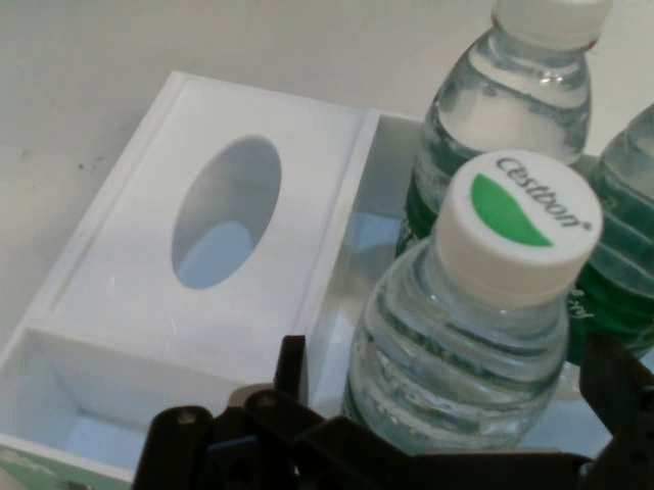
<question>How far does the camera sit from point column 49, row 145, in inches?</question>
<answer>About 15.6 inches</answer>
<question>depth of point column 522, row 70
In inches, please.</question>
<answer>About 7.8 inches</answer>
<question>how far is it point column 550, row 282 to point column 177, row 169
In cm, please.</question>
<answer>About 19.9 centimeters</answer>
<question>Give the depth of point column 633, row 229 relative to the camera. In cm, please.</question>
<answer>About 21.4 centimeters</answer>
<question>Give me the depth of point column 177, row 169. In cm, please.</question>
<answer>About 28.4 centimeters</answer>
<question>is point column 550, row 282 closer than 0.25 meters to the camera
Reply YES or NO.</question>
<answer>YES</answer>
